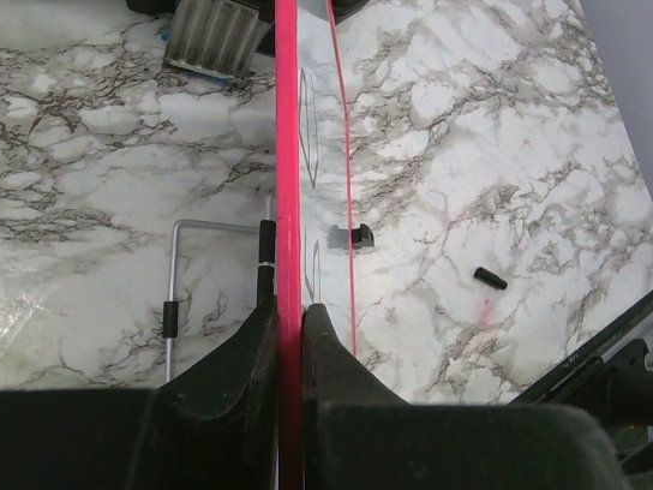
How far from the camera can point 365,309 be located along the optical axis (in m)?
0.426

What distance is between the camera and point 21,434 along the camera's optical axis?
0.039 meters

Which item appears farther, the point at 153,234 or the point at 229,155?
the point at 229,155

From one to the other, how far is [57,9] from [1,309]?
219 mm

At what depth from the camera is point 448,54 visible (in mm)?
550

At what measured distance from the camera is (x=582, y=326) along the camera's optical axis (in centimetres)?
58.5

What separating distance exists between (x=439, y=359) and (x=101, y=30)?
1.334 feet

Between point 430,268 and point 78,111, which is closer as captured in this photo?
point 78,111

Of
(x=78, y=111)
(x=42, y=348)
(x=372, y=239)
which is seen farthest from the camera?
(x=372, y=239)

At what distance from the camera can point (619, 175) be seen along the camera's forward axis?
0.694m

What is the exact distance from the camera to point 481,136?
0.553m

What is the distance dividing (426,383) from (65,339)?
311 mm

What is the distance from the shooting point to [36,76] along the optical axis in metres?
0.321

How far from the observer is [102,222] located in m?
0.326

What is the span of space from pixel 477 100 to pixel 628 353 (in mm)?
384

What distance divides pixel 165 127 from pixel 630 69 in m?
0.713

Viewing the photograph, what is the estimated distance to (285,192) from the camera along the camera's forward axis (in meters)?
0.127

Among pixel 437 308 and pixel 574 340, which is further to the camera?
pixel 574 340

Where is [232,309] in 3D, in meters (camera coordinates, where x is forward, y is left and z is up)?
(0.362, 0.073, -0.050)

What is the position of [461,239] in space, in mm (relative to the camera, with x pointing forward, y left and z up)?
(504, -143, 6)

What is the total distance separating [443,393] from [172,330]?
268mm

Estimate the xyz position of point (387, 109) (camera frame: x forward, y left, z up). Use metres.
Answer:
(0.484, -0.061, 0.137)

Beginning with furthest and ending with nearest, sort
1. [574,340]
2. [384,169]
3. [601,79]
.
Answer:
[601,79]
[574,340]
[384,169]
